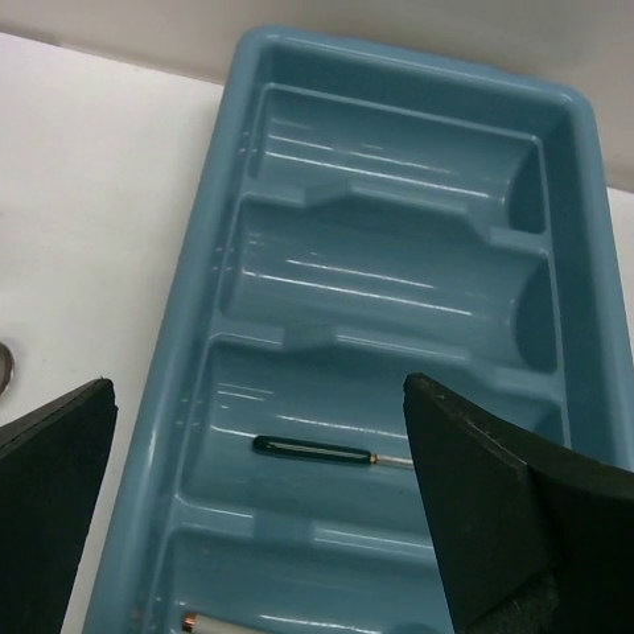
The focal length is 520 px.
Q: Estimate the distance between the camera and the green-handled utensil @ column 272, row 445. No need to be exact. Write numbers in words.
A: thirty-six centimetres
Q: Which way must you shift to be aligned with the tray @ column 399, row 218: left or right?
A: right
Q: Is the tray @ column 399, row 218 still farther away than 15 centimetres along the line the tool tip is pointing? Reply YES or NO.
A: YES
